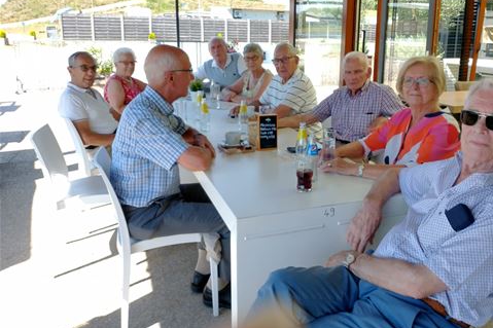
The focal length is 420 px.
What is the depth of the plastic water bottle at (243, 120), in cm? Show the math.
Endpoints: (242, 101), (243, 144)
Actual span ~ 27.7 cm
Apparent span = sqrt((243 - 242)**2 + (144 - 101)**2) = 43 px
Distance from the camera = focal length * actual span / apparent span = 420 * 27.7 / 43 = 270.6 cm
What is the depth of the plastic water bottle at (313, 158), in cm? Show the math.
Endpoints: (313, 135), (312, 186)
Actual span ~ 25.1 cm
Apparent span = sqrt((313 - 312)**2 + (186 - 135)**2) = 51 px
Distance from the camera = focal length * actual span / apparent span = 420 * 25.1 / 51 = 206.7 cm
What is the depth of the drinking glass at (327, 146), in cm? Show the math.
Endpoints: (331, 127), (326, 161)
Actual span ~ 15.6 cm
Apparent span = sqrt((331 - 326)**2 + (161 - 127)**2) = 34 px
Distance from the camera = focal length * actual span / apparent span = 420 * 15.6 / 34 = 192.7 cm
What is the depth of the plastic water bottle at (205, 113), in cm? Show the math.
Endpoints: (204, 99), (204, 133)
Actual span ~ 23.5 cm
Apparent span = 133 - 99 = 34 px
Distance from the camera = focal length * actual span / apparent span = 420 * 23.5 / 34 = 290.3 cm
